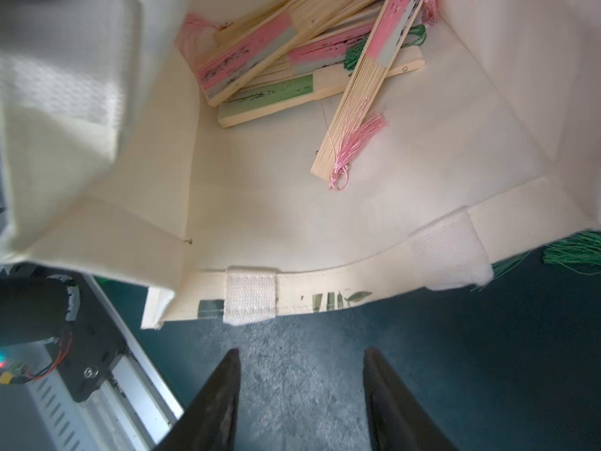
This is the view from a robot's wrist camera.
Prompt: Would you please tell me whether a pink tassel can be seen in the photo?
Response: Yes, it can.

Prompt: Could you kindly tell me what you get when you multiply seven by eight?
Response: Fifty-six

Prompt: What's the camera's distance to the spot at 406,321 (cm)?
Response: 21.9

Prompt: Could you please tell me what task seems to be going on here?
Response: The gripper seems to be handling folded wooden fans in a pale fabric container.

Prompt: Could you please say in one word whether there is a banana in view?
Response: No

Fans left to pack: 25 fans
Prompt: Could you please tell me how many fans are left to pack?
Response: There are 25 fans left to pack.

